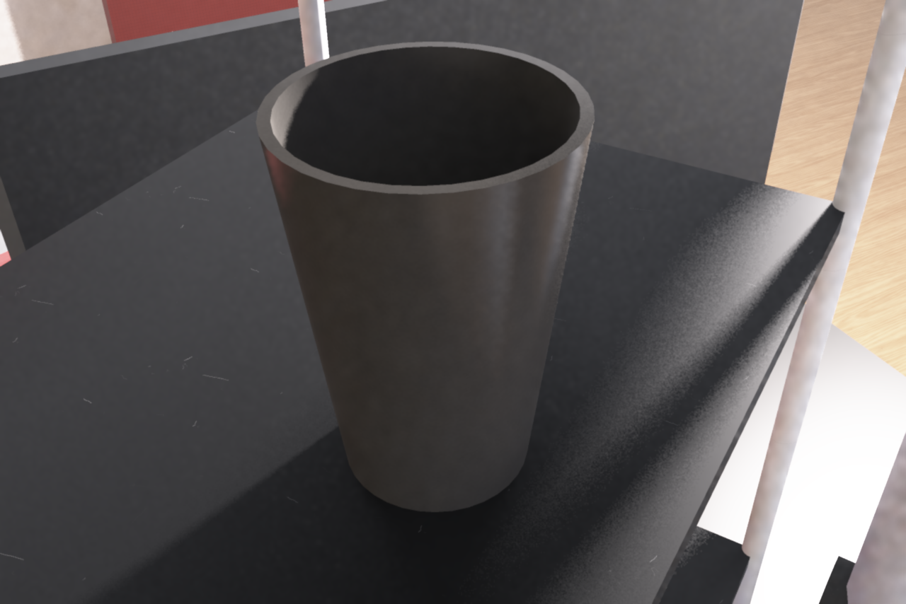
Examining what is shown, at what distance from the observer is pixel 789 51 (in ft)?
3.031

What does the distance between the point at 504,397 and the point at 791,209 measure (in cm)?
18.8

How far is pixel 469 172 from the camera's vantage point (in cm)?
24.9

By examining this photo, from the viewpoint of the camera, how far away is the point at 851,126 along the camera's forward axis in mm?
3247

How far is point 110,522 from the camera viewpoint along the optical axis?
24.8cm

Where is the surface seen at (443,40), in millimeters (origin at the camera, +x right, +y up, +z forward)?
(-7, 199, 732)

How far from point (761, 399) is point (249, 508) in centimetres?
71.9

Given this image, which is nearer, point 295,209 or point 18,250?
point 295,209

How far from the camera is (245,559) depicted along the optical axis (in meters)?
0.238

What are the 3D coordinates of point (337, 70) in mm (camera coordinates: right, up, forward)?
(-27, 55, 229)

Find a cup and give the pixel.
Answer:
[432,259]

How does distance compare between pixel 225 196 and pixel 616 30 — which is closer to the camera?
pixel 225 196

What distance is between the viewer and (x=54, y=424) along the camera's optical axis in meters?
0.277

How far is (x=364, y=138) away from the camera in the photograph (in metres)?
0.241

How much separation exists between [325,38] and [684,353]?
24.9cm

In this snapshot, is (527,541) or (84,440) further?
(84,440)

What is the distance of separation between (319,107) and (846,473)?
715mm

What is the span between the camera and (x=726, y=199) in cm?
37.0
